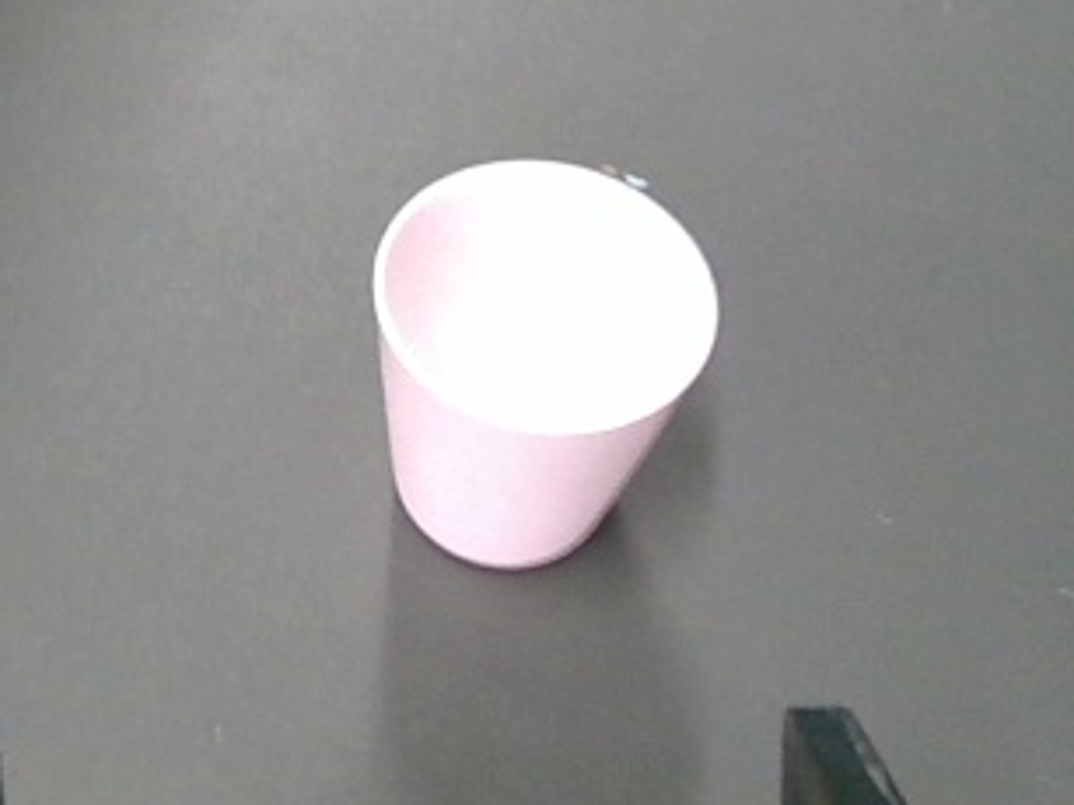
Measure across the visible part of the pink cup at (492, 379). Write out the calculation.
True span ≈ 9.4 cm
Edges: (407, 510), (622, 182)
Span in the image = √((622 − 407)² + (510 − 182)²) = 392 px
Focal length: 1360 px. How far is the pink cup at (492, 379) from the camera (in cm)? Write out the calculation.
Distance from the camera = focal length × true span ÷ span in the image = 1360 × 9.4 ÷ 392 = 32.6 cm
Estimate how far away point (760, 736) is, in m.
0.321
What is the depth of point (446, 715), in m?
0.315
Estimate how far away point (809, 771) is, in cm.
13.9
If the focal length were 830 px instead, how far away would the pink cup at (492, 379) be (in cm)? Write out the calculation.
Distance from the camera = focal length × true span ÷ span in the image = 830 × 9.4 ÷ 392 = 19.9 cm
